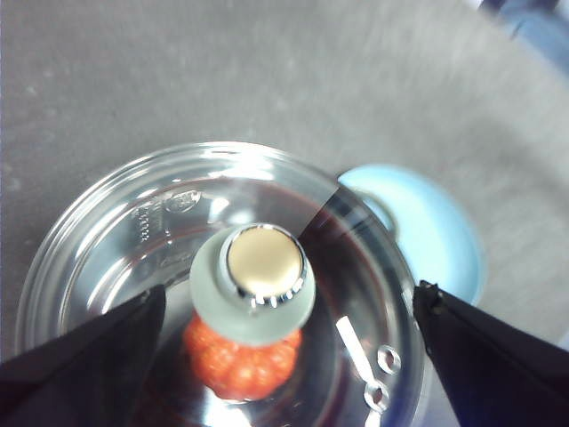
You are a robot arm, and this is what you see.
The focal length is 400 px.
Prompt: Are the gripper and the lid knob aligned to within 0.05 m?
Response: yes

